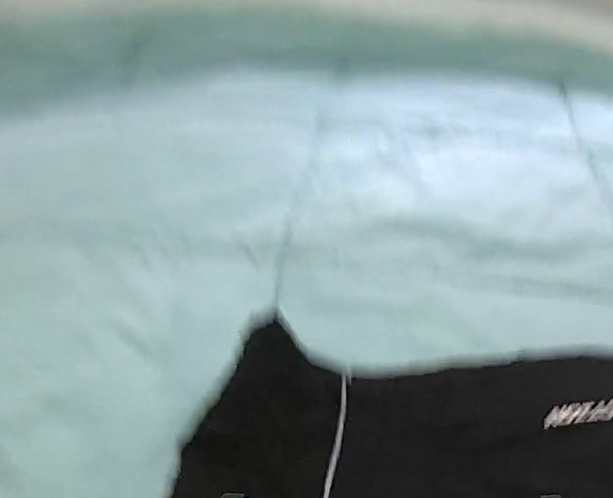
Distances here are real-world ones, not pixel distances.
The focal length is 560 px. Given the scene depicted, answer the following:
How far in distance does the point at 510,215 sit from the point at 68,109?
0.71 metres

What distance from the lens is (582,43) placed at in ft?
2.97

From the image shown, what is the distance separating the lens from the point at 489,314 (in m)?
0.45

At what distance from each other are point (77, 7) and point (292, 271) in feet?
2.54

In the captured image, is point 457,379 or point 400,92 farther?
point 400,92

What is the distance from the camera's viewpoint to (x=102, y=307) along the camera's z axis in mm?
459

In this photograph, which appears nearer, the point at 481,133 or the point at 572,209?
the point at 572,209

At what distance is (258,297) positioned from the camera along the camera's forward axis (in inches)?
18.41

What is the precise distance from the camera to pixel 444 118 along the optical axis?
80.5 cm

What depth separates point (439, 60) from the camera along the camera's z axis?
3.098 ft

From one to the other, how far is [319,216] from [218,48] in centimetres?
50.0

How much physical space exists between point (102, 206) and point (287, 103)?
0.34 metres

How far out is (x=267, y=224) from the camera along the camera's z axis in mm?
570

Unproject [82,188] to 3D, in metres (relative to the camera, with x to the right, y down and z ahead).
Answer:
(-0.274, -0.082, 0.647)

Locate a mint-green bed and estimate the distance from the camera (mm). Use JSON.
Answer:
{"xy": [138, 245], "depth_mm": 540}

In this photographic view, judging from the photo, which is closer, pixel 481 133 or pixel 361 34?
pixel 481 133

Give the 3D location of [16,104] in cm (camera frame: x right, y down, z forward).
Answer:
(-51.2, -27.0, 87.5)

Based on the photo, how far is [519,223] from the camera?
0.58m
